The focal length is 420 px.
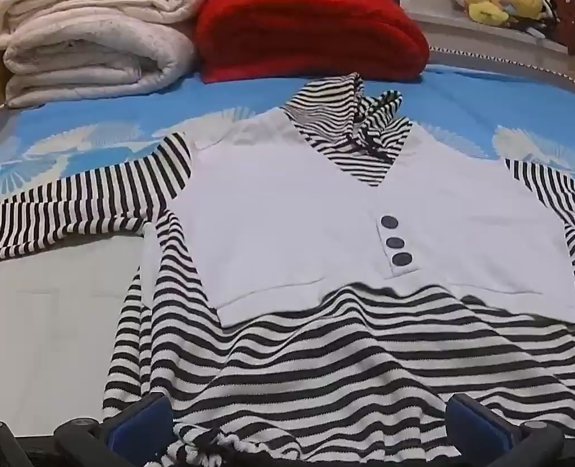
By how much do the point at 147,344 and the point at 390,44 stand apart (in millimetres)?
903

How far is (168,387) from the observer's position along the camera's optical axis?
25.8 cm

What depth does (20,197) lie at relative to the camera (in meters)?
0.53

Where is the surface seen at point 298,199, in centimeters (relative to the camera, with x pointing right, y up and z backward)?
(1.3, 4.2, -51.1)

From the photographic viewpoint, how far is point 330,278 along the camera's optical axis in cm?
38.3

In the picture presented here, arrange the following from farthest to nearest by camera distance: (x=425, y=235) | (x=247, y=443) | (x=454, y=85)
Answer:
(x=454, y=85)
(x=425, y=235)
(x=247, y=443)

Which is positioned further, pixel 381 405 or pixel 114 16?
pixel 114 16

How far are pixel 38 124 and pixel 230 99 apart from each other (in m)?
0.46

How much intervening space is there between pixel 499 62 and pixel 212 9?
41.78 inches

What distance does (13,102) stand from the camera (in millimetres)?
943

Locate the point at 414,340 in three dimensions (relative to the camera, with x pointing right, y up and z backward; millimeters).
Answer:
(101, -83, -312)

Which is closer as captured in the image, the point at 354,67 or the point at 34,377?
the point at 34,377

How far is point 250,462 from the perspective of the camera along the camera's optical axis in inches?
8.80

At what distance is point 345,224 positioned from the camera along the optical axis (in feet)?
1.52

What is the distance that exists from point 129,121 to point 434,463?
2.572 feet

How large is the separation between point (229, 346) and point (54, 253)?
0.27 meters

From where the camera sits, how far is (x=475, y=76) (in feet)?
3.62

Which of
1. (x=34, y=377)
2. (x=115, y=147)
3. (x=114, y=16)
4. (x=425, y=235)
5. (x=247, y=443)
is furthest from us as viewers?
(x=114, y=16)

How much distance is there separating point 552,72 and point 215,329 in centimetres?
167.1

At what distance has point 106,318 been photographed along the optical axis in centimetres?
35.7

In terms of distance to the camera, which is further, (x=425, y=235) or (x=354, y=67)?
(x=354, y=67)

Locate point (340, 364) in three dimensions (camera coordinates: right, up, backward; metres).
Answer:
(0.039, -0.095, -0.291)

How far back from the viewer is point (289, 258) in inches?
16.21
